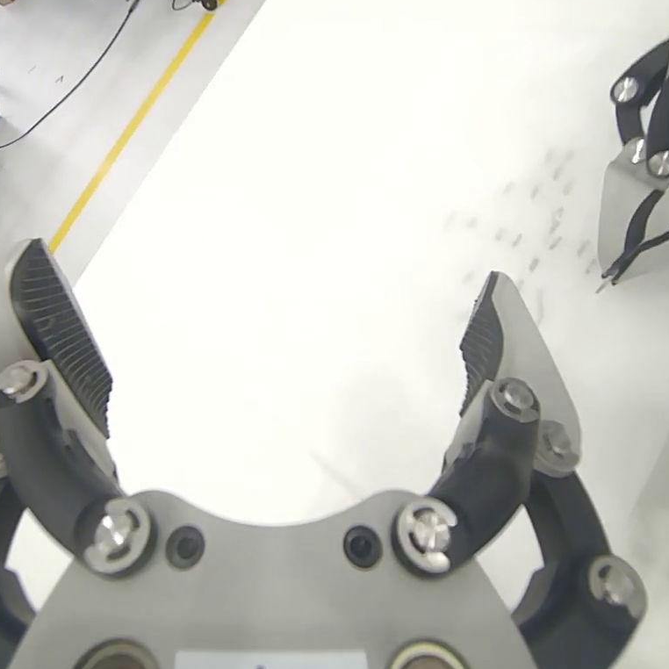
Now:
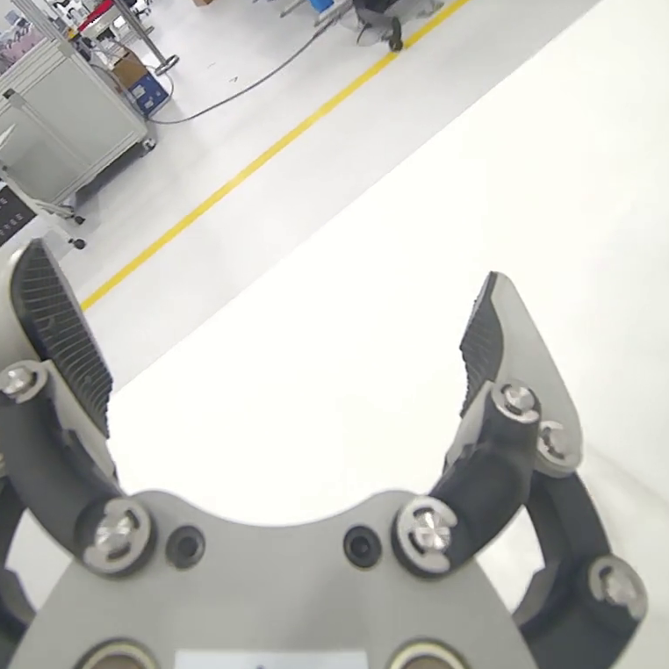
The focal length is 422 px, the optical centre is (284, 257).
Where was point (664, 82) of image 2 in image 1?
[380, 6]
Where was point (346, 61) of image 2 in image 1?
[167, 32]
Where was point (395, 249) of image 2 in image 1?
[155, 275]
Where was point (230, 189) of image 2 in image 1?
[86, 201]
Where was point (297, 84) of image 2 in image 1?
[125, 69]
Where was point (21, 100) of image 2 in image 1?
out of view
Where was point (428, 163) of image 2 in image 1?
[177, 160]
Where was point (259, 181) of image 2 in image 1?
[113, 184]
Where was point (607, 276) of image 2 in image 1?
[343, 258]
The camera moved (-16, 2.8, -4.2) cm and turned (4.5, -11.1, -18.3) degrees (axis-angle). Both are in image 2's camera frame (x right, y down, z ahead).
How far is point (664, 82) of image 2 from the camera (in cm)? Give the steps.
In image 1: (380, 6)
Lens distortion: too large to triangulate
Depth ~ 38.7 cm
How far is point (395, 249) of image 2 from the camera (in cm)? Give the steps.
In image 1: (155, 275)
Lens distortion: small
With the camera's turn undone = (155, 275) rotated by (-4.5, 11.1, 18.3) degrees = (235, 279)
Disparity in x = 235 - 395 = -160 px
Pixels from centre = 235 - 284 = -49 px
Depth = (focal length * move right - pixels from centre * move ahead) / disparity = (422 * (-16) - (-49) * (-4.2)) / (-160) = (-6752 - 205.8) / (-160) = -6957.8 / (-160) = 43.5 cm
